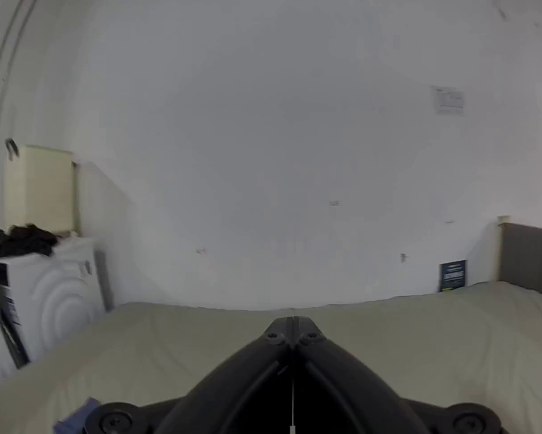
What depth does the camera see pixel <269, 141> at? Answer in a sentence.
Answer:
The range from the camera to pixel <269, 141> is 1148 mm.
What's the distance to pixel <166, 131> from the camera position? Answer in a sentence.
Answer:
The camera depth at pixel <166, 131> is 1197 mm.
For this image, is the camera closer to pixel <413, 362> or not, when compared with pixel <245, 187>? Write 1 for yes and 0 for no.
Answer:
1
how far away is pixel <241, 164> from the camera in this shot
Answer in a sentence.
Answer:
By my estimate, pixel <241, 164> is 1170 mm from the camera.
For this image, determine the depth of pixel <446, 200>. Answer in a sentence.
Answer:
From the lens, pixel <446, 200> is about 1079 mm away.
